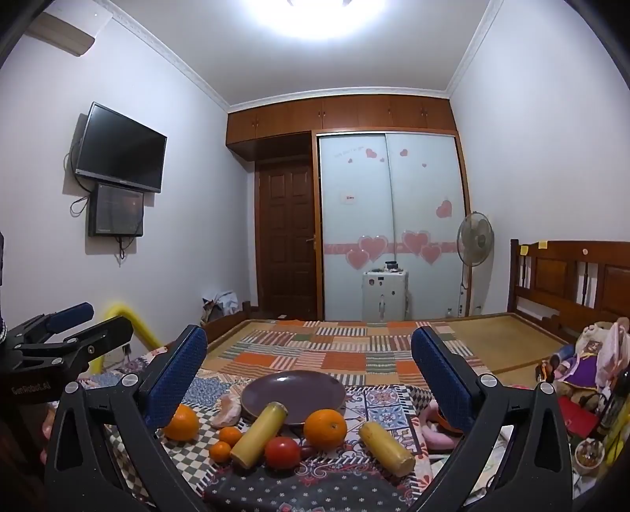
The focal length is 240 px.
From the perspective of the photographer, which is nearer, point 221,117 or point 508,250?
point 508,250

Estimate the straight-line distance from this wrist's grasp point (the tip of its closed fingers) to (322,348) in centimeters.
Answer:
105.4

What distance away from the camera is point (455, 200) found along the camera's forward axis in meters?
2.044

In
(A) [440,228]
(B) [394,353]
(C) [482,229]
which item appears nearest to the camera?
(B) [394,353]

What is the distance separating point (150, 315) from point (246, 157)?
233.0 cm

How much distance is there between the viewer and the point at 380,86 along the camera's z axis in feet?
6.690

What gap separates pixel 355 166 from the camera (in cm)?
226.0

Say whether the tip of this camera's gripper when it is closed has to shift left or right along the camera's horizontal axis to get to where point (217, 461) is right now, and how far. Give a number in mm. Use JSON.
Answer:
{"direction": "left", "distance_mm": 122}

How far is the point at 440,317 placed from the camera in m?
2.104

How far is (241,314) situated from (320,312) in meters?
0.990

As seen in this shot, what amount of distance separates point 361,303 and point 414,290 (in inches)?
21.27

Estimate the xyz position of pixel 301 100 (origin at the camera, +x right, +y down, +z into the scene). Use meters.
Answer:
(-0.070, -1.779, 2.278)

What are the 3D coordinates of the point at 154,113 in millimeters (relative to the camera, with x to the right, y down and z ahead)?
(-1163, -1121, 1316)

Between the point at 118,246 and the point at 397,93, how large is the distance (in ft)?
9.425

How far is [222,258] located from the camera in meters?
2.497

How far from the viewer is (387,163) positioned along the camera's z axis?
7.169 feet

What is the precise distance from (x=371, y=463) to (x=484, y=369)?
0.772 metres

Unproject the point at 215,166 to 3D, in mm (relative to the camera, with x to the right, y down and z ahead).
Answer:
(-977, -1002, 2321)

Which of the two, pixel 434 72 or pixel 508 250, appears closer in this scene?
pixel 508 250

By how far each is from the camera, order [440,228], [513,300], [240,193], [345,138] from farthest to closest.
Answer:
1. [240,193]
2. [345,138]
3. [440,228]
4. [513,300]

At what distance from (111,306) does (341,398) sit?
4.638 feet

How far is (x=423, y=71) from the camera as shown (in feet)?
5.396

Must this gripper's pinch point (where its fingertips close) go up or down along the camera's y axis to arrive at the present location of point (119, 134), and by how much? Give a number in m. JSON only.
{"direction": "up", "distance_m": 0.795}

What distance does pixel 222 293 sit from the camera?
85.43 inches

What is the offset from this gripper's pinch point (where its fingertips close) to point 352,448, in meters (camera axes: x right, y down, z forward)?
(0.065, 0.236, 0.145)

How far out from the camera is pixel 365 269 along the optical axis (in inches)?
90.14

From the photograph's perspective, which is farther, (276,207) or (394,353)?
(276,207)
